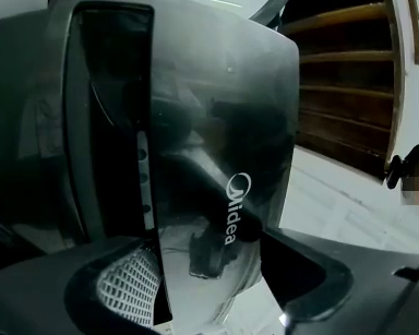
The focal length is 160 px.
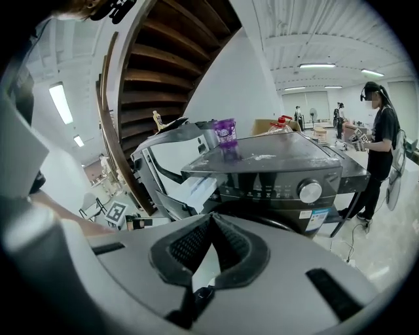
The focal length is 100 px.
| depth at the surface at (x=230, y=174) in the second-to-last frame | 79 mm. |
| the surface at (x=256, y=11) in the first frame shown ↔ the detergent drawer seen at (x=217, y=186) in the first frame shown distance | 389 mm. |
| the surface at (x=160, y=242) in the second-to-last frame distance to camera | 72 mm. |
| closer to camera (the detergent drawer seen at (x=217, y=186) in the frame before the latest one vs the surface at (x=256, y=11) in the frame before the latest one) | The detergent drawer seen at (x=217, y=186) in the frame before the latest one. |
